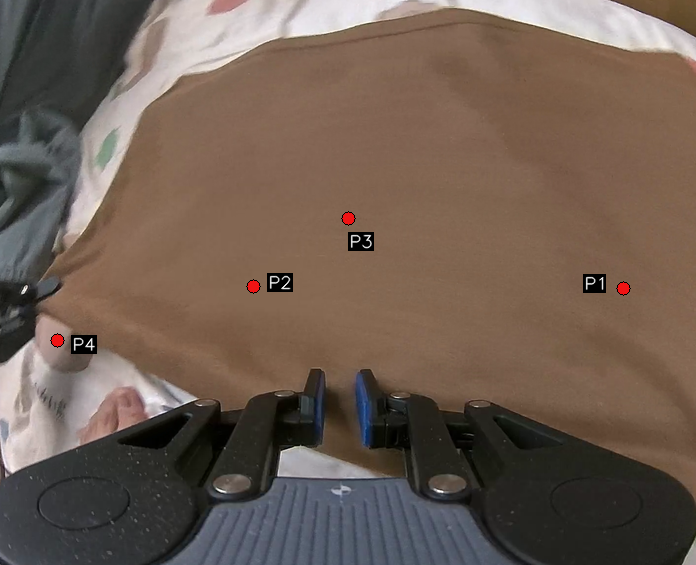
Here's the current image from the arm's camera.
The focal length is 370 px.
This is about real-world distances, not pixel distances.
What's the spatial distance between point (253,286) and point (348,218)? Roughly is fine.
74 mm
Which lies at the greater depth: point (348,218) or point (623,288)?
point (348,218)
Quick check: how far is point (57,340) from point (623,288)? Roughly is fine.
512 mm
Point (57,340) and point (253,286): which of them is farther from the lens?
point (57,340)
